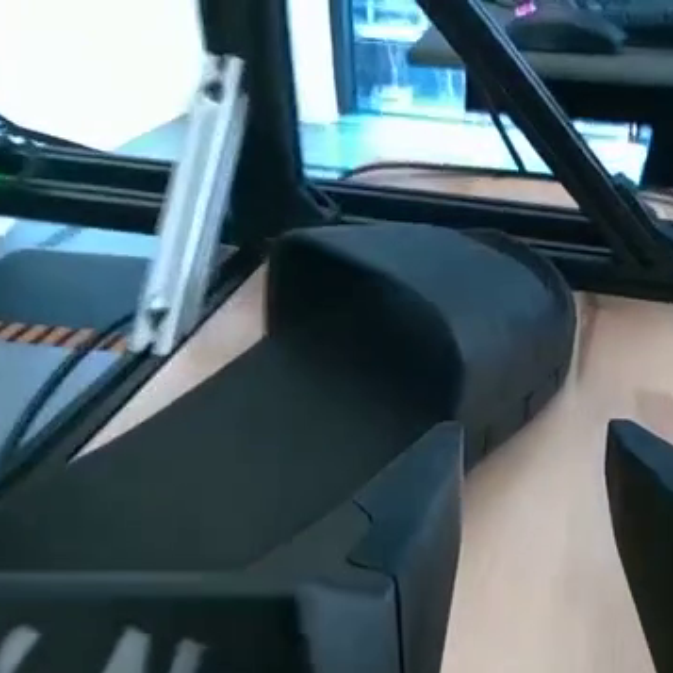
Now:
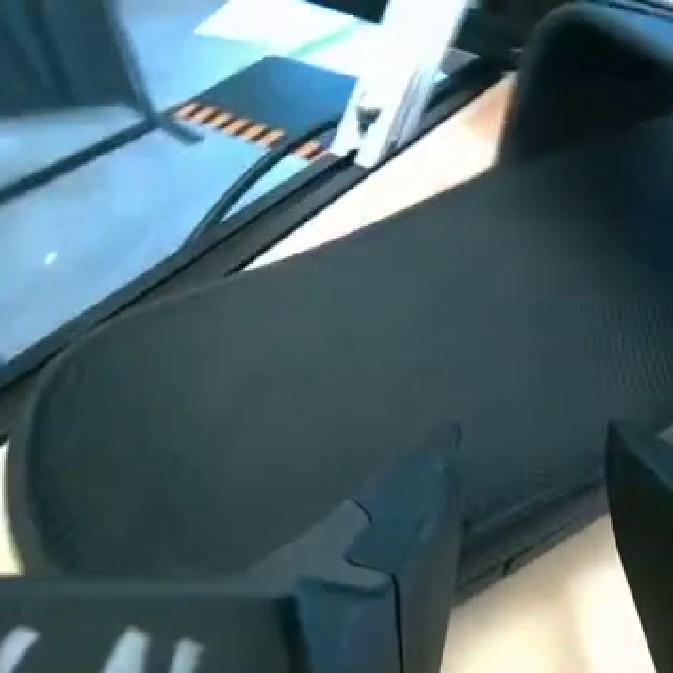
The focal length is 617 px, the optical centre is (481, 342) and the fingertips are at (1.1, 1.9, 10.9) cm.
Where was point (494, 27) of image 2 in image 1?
[247, 225]
